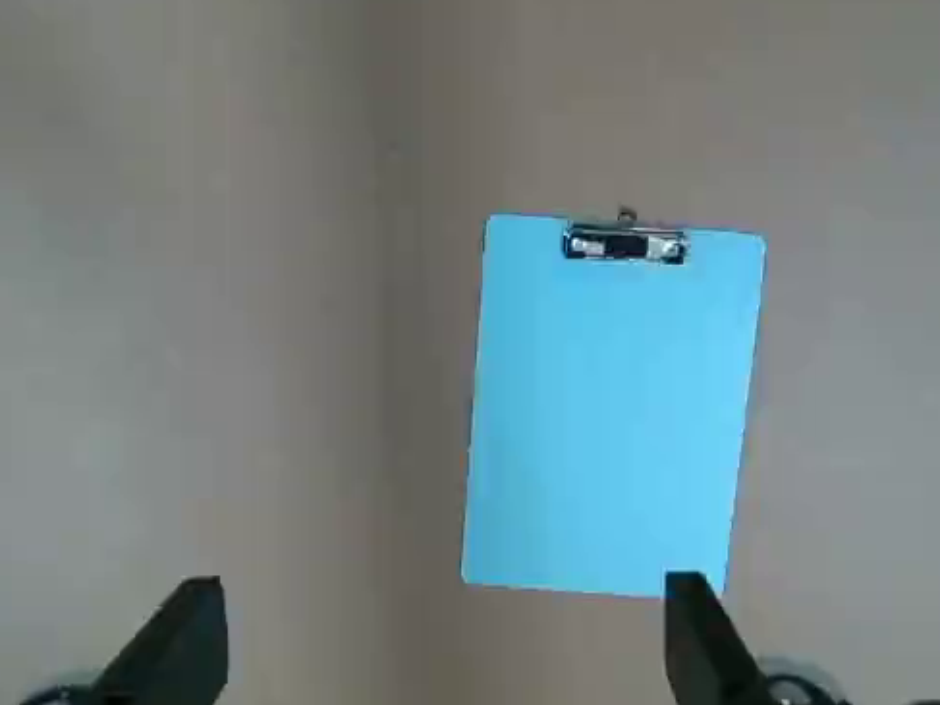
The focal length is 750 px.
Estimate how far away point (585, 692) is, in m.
0.642
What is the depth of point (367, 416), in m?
0.611
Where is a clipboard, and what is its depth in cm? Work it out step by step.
Pixel: (616, 327)
Endpoints: (599, 592), (627, 210)
Size in pixels = √((627 - 599)² + (592 - 210)²) = 383 px
Real size ≈ 32.0 cm
Depth = focal length × real size / size in pixels = 750 × 32.0 / 383 = 62.7 cm
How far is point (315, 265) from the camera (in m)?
0.595
